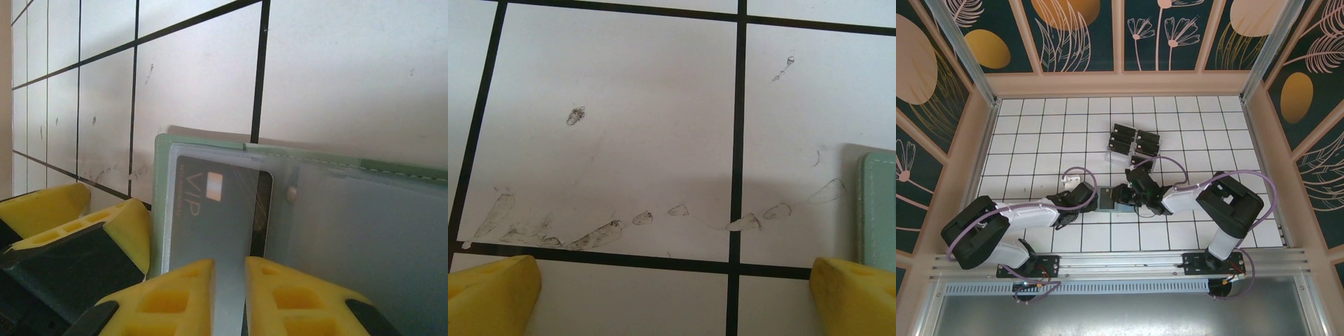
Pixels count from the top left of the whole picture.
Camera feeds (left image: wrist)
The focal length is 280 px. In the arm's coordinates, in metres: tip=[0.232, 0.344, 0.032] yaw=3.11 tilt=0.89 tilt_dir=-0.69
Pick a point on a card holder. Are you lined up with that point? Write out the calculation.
Card holder: pixel (160, 204)
Spot straight below the gripper: (261, 261)
Error right in the image ≈ -0.061 m
Error up in the image ≈ 0.019 m
Image right, in the arm's axes = (cos(yaw), sin(yaw)) = (cos(3.11), sin(3.11)) = (-1.000, 0.032)
Image up, in the arm's axes = (-sin(yaw), cos(yaw)) = (-0.032, -1.000)
Move = error right × image right + error up × image up = -0.061 × (-1.000, 0.032) + 0.019 × (-0.032, -1.000) = (0.060, -0.021) m
New position = tip + move = (0.232, 0.344) + (0.060, -0.021) = (0.292, 0.323) m
Distance to move = √(0.060² + (-0.021)²) = 0.064 m
Lined up (within 0.02 m)? 0.064 ≥ 0.02, so no
